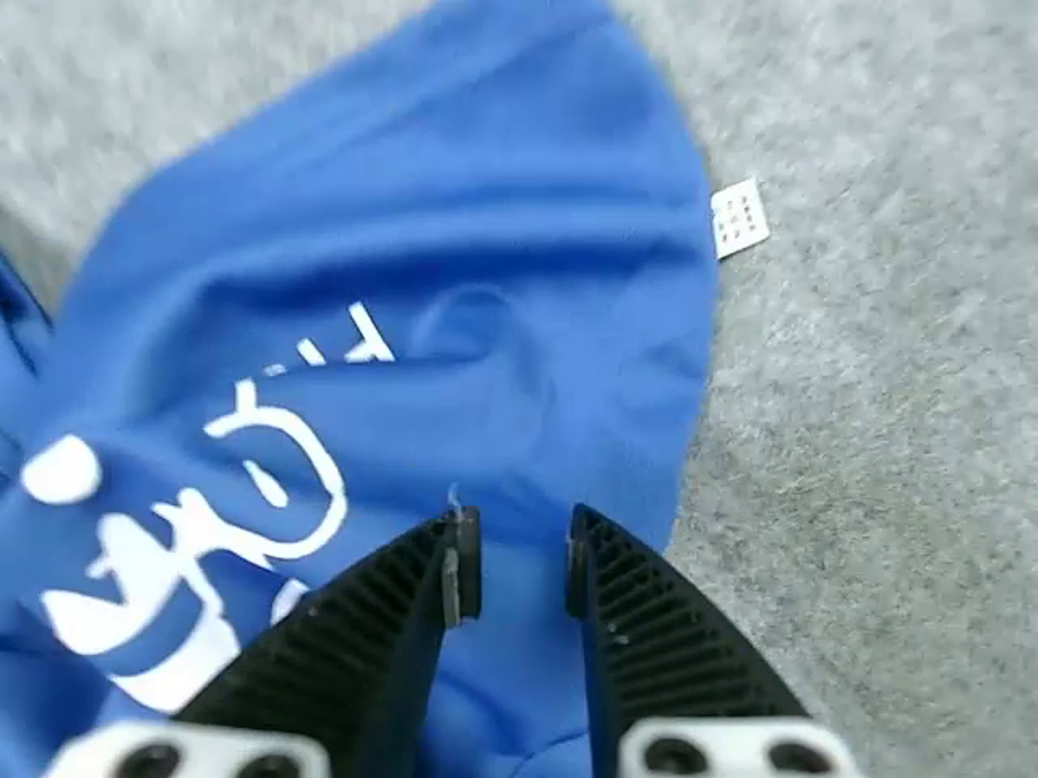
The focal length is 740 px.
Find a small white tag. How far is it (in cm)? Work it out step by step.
Position in the image: (740, 222)
Opposite edges: (728, 187), (745, 248)
Size in the image = √((745 - 728)² + (248 - 187)²) = 63 px
Actual size ≈ 1.4 cm
Distance from the camera = focal length × actual size / size in the image = 740 × 1.4 / 63 = 16.4 cm
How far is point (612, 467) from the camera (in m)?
0.16
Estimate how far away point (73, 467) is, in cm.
12.1
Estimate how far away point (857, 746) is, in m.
0.19
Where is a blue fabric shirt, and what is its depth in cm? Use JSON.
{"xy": [430, 279], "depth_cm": 15.0}
